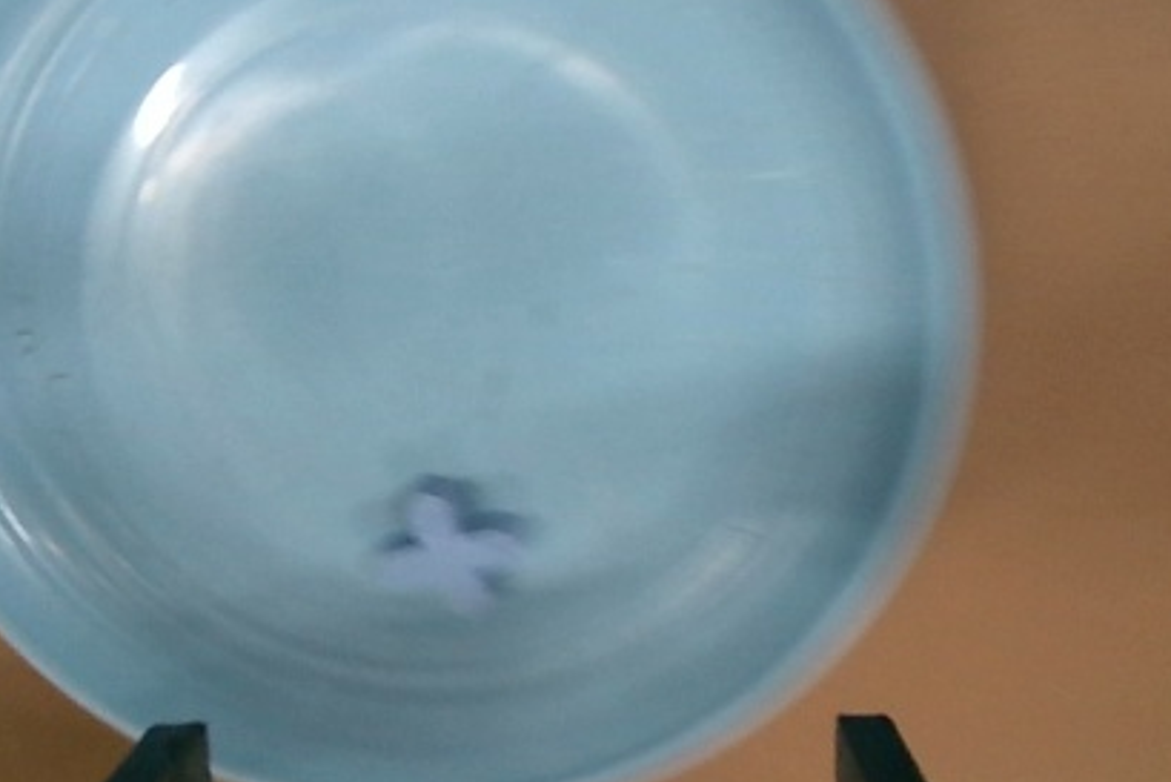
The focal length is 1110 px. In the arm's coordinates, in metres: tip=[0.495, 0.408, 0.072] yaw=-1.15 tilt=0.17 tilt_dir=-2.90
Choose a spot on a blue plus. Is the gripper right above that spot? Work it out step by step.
Blue plus: at (448, 539)
Where the gripper would land: (550, 533)
Gap right in the image ~ -0.021 m
Gap up in the image ~ -0.001 m
Image right, in the arm's axes = (cos(yaw), sin(yaw)) = (cos(-1.15), sin(-1.15)) = (0.408, -0.913)
Image up, in the arm's axes = (-sin(yaw), cos(yaw)) = (0.913, 0.408)
Move = gap right * image right + gap up * image up = -0.021 * (0.408, -0.913) + (-0.001) * (0.913, 0.408) = (-0.009, 0.019) m
Target = tip + move = (0.495, 0.408) + (-0.009, 0.019) = (0.486, 0.427) m
Distance to move = sqrt((-0.009)**2 + 0.019**2) = 0.021 m
Lined up (within 0.02 m)? 0.021 >= 0.02, so no
